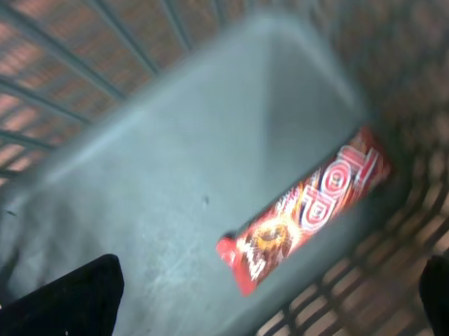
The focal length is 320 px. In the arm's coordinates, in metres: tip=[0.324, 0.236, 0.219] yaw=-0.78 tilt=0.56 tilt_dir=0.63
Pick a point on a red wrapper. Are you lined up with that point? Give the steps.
Red wrapper: pixel (349, 174)
Going straight down, the gripper lands at: (246, 219)
Gap right in the image ~ 0.091 m
Gap up in the image ~ 0.041 m
Image right, in the arm's axes = (cos(yaw), sin(yaw)) = (cos(-0.78), sin(-0.78)) = (0.711, -0.703)
Image up, in the arm's axes = (-sin(yaw), cos(yaw)) = (0.703, 0.711)
Move = gap right * image right + gap up * image up = 0.091 * (0.711, -0.703) + 0.041 * (0.703, 0.711) = (0.094, -0.035) m
Goal = tip + move = (0.324, 0.236) + (0.094, -0.035) = (0.418, 0.201) m
Length of the move = sqrt(0.094**2 + (-0.035)**2) = 0.100 m
Lined up (within 0.02 m)? 0.100 >= 0.02, so no
